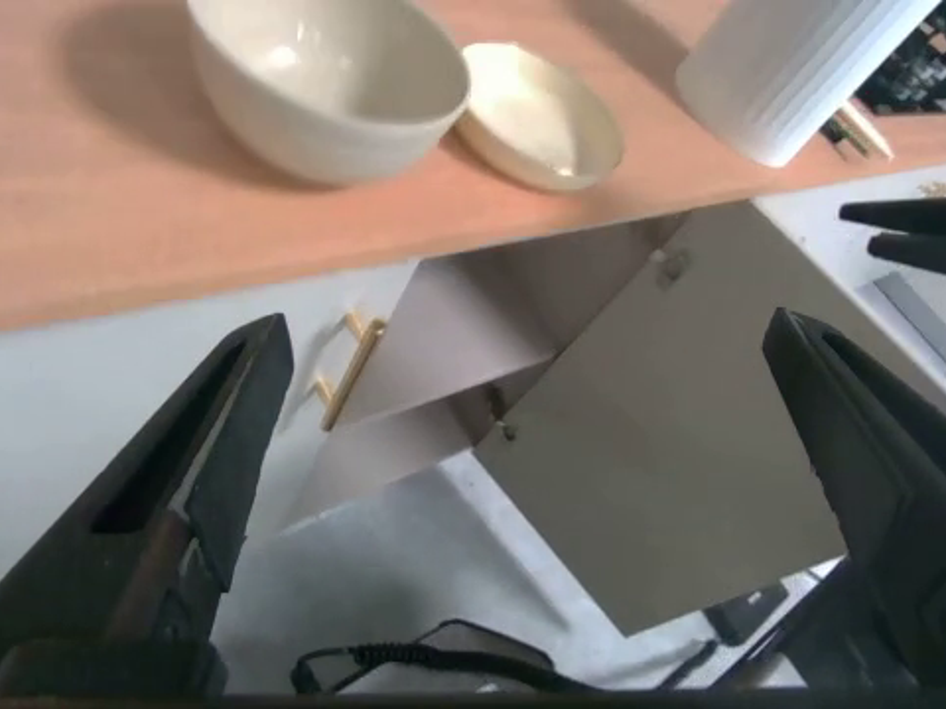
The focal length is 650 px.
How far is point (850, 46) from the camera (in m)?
0.54
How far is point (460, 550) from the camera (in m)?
1.12
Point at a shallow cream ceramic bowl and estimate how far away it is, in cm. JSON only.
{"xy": [336, 77], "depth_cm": 40.0}
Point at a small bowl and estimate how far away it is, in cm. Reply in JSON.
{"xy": [537, 125], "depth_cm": 48.3}
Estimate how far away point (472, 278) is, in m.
0.90
